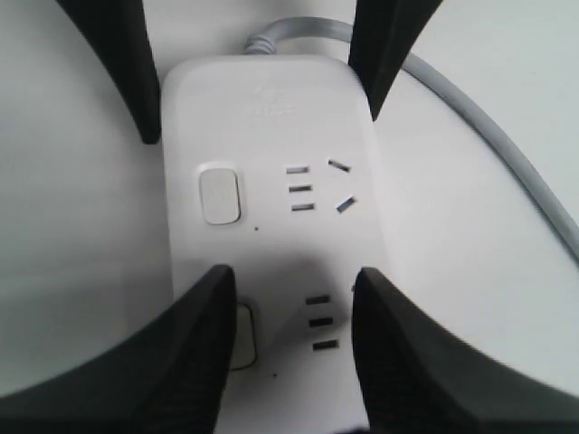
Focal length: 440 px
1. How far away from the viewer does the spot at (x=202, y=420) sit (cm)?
about 8.6 centimeters
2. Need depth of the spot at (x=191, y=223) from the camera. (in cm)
about 13.2 centimeters
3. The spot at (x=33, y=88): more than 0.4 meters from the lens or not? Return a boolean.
false
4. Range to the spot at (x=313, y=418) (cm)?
about 12.4 centimeters
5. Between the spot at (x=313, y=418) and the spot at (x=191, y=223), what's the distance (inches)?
about 2.5 inches
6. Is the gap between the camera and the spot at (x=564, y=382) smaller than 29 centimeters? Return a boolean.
true
